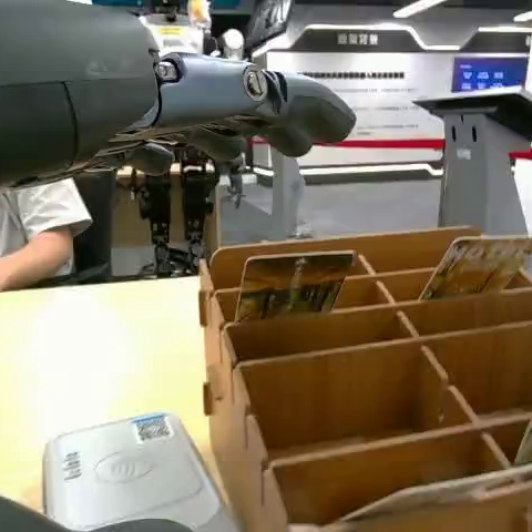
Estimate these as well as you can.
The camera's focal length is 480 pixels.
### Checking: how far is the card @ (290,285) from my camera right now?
Looking through the camera, the card @ (290,285) is about 231 millimeters away.

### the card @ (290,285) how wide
The true width of the card @ (290,285) is 51 millimeters.

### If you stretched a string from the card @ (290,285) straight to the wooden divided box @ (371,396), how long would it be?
distance from the card @ (290,285) to the wooden divided box @ (371,396) is roughly 72 millimeters

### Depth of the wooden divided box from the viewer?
The camera sees the wooden divided box at a depth of 241 millimeters.

